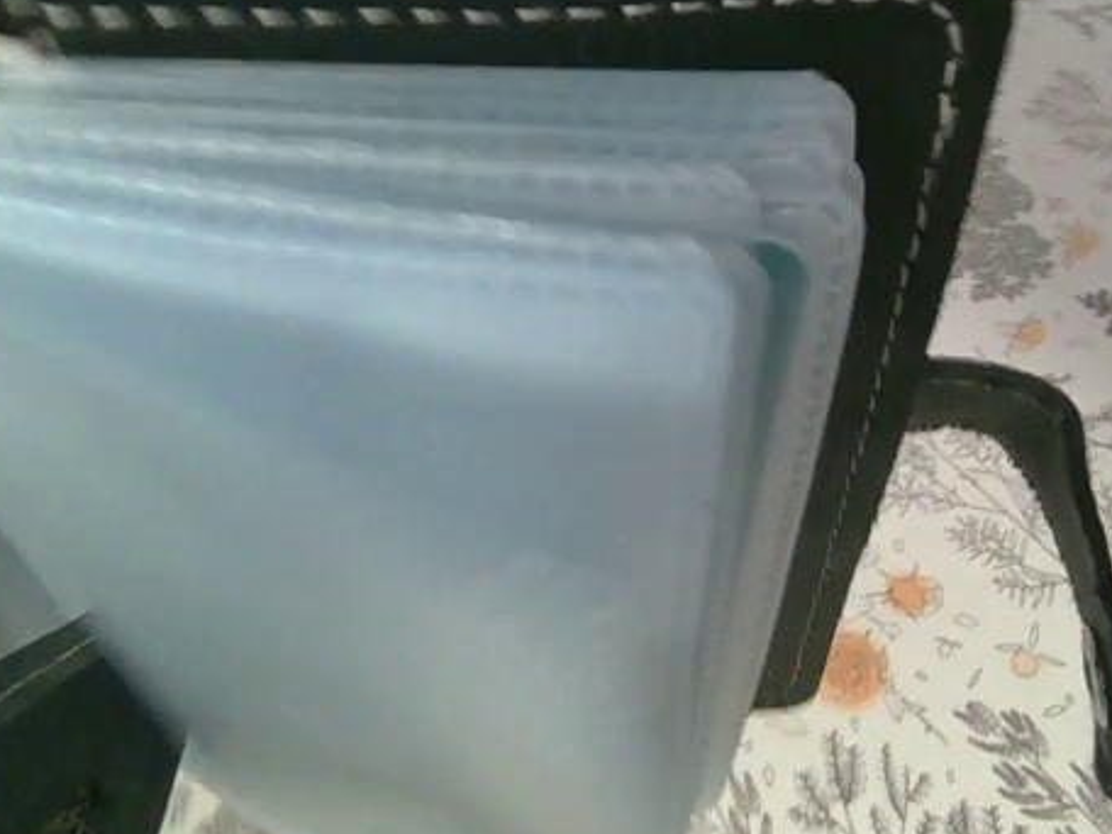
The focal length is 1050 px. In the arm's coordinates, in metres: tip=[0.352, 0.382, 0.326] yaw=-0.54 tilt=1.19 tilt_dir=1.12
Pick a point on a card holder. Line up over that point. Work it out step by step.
Card holder: pixel (876, 13)
Spot straight below the gripper: (676, 657)
Offset right in the image ≈ 0.026 m
Offset up in the image ≈ 0.015 m
Image right, in the arm's axes = (cos(yaw), sin(yaw)) = (cos(-0.54), sin(-0.54)) = (0.858, -0.514)
Image up, in the arm's axes = (-sin(yaw), cos(yaw)) = (0.514, 0.858)
Move = offset right × image right + offset up × image up = 0.026 × (0.858, -0.514) + 0.015 × (0.514, 0.858) = (0.030, 0.000) m
Target = tip + move = (0.352, 0.382) + (0.030, 0.000) = (0.382, 0.382) m
Distance to move = √(0.030² + 0.000²) = 0.030 m
Lined up before moving (within 0.02 m)? 0.030 ≥ 0.02, so no
